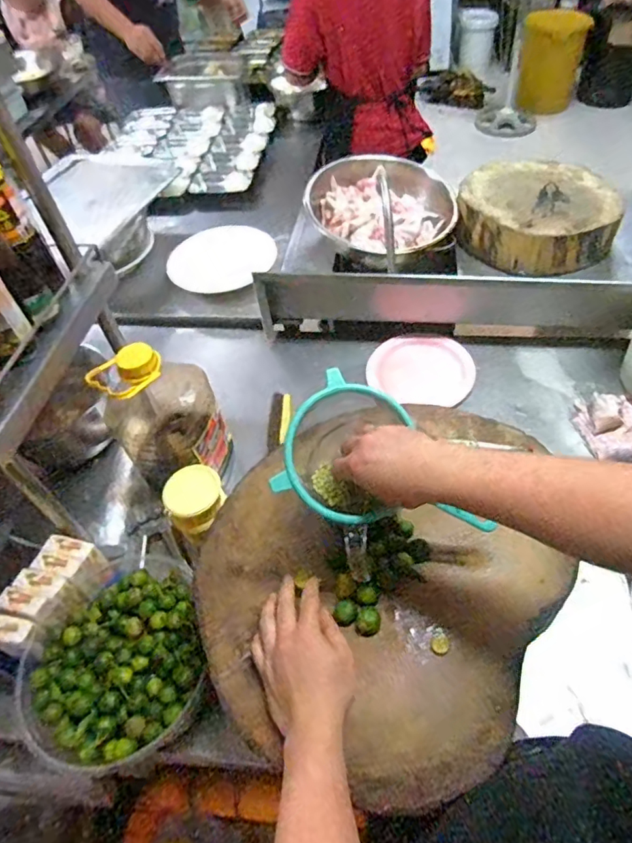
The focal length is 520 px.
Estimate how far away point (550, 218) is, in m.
1.219
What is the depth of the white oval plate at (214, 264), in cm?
122.1
